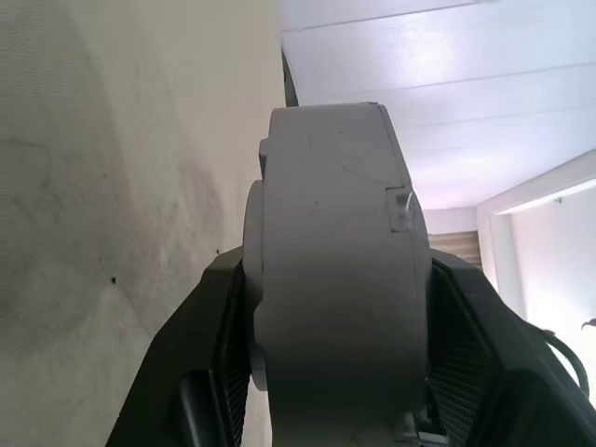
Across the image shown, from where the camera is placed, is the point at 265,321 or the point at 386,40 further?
the point at 386,40

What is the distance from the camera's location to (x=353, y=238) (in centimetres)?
7.1

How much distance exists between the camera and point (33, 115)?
3.94 inches

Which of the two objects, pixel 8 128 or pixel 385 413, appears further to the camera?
pixel 8 128

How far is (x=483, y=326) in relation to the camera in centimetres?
6.1

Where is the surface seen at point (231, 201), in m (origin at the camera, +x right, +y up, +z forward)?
(-0.049, 0.018, 0.268)

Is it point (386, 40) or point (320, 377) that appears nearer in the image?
point (320, 377)

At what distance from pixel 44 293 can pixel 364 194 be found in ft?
0.299

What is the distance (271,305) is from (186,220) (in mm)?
136

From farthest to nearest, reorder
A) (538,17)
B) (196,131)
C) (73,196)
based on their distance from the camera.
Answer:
(538,17) → (196,131) → (73,196)

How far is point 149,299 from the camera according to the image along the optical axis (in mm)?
151

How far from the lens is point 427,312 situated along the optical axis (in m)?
0.072

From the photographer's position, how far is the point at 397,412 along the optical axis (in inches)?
2.78

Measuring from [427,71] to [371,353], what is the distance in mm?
1154

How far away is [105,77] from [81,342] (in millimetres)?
94

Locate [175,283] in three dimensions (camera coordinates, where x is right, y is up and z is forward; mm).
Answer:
(-59, -28, 175)

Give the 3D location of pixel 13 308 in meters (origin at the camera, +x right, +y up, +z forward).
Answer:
(-0.072, -0.021, 0.090)

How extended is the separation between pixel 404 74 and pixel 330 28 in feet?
1.056

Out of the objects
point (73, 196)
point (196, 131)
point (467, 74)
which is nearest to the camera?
point (73, 196)

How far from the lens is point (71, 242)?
0.363 feet

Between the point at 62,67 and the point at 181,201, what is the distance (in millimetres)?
85

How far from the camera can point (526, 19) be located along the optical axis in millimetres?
846

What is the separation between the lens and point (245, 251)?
8.2 cm
